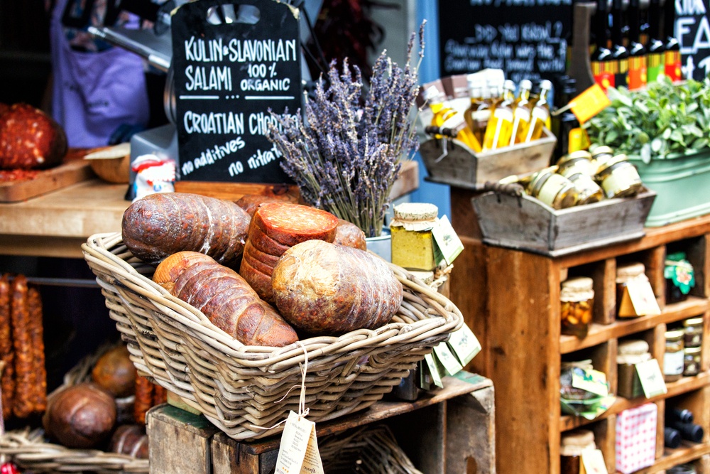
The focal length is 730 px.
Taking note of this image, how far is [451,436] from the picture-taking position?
161cm

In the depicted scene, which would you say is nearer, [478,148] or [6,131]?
[478,148]

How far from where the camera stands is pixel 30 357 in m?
2.20

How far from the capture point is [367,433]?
1567 millimetres

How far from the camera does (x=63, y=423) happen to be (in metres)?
2.10

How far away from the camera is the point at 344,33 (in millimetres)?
3695

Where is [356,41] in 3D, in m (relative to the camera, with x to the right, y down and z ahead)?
(0.01, -0.99, 3.71)

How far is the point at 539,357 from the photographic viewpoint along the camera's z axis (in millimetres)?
1944

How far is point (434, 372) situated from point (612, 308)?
80 centimetres

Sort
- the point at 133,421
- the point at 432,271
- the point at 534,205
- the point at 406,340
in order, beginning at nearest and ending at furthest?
1. the point at 406,340
2. the point at 432,271
3. the point at 534,205
4. the point at 133,421

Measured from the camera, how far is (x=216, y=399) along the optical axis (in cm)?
115

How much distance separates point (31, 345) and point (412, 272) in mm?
1334

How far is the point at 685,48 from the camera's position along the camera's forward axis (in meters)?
2.72

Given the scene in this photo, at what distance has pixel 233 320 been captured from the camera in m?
1.13

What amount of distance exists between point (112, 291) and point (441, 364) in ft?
2.20

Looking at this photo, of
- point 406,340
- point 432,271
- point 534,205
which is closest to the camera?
point 406,340

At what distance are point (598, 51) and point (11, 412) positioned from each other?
2164 mm

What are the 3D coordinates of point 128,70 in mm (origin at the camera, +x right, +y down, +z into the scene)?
(-1002, -734, 3223)

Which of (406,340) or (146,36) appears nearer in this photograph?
(406,340)

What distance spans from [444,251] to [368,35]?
8.30ft

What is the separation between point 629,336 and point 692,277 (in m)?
0.30

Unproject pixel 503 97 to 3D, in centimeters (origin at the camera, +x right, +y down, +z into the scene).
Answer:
(41, -38, 201)

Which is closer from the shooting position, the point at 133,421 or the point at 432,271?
the point at 432,271
